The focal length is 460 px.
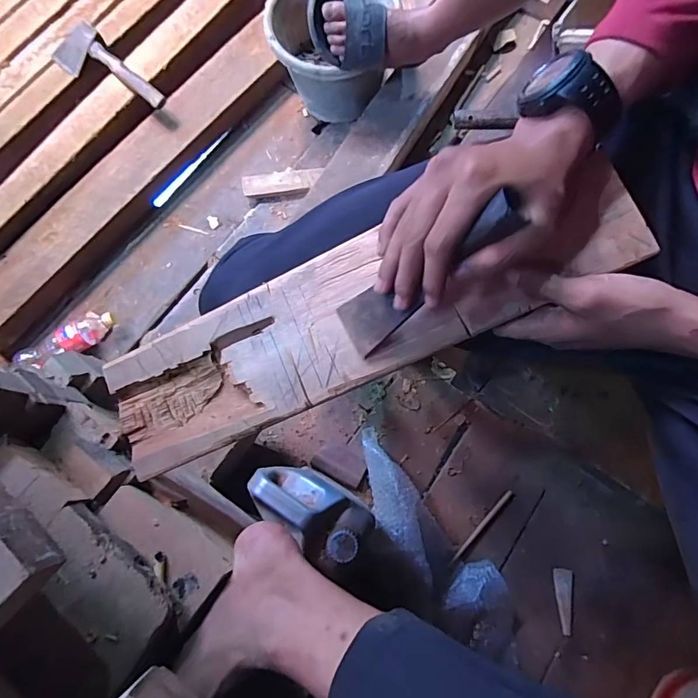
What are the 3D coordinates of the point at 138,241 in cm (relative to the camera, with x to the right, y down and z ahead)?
(-47.6, -24.2, 104.2)

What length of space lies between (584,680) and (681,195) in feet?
2.983

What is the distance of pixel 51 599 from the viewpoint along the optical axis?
347mm

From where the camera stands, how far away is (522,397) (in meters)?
0.472

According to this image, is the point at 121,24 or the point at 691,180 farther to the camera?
the point at 121,24

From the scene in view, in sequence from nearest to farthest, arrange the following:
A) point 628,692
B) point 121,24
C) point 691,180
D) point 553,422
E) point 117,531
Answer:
point 691,180 → point 117,531 → point 553,422 → point 628,692 → point 121,24

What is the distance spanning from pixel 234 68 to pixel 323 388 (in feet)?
3.272

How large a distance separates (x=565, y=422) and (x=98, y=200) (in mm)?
989

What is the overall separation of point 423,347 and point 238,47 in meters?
1.045

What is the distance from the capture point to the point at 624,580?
2.912ft

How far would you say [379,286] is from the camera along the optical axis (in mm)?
338

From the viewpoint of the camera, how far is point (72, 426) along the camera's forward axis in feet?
1.413

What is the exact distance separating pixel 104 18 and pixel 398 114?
0.695m

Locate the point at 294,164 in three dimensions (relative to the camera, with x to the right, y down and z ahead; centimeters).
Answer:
(-13.2, -44.6, 111.1)

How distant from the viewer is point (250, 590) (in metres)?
0.385

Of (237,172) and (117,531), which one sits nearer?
(117,531)

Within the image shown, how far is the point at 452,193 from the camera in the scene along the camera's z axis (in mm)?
284

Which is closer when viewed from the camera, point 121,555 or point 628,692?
point 121,555

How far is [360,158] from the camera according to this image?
1004mm

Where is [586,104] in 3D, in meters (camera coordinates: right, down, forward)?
(0.155, -0.159, 0.300)

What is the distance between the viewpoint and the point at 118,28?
102.1 centimetres

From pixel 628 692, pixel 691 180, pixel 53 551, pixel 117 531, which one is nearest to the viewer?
pixel 53 551

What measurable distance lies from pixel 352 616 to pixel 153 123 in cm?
106.0
